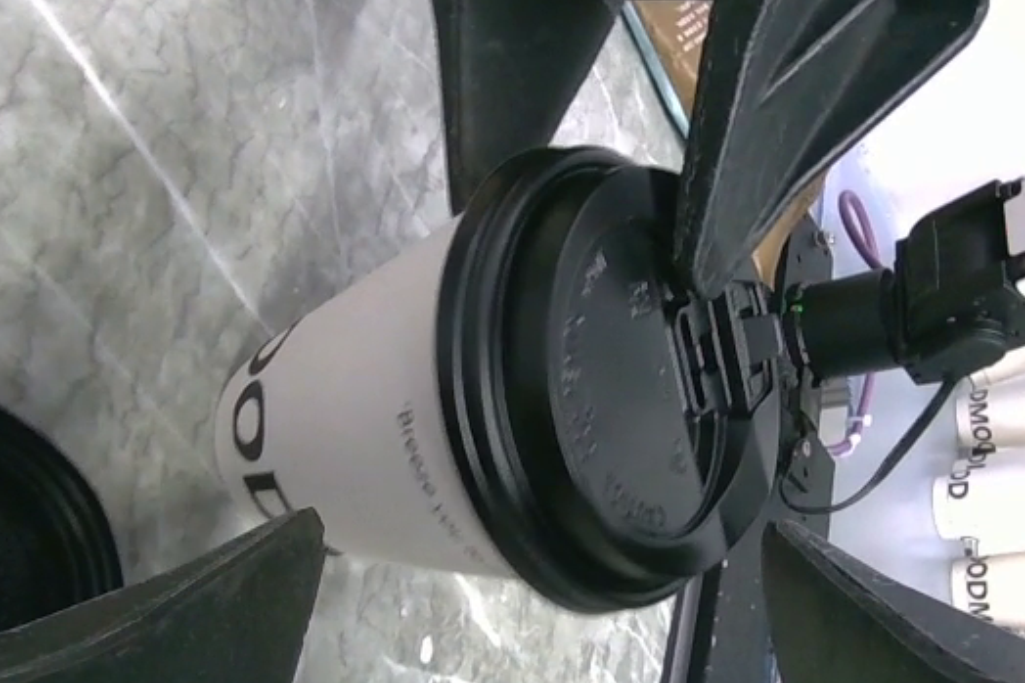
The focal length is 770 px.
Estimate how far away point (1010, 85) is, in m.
0.627
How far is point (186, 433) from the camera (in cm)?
19.2
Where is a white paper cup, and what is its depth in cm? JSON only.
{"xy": [1022, 590], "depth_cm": 72.1}
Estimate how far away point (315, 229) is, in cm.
23.0
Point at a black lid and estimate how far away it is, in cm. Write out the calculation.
Location: (613, 417)
Edges: (571, 152), (645, 604)
Apparent size = sqrt((645 - 571)^2 + (604 - 152)^2) = 458 px
Real size ≈ 8.2 cm
Distance = focal length * real size / apparent size = 770 * 8.2 / 458 = 13.8 cm
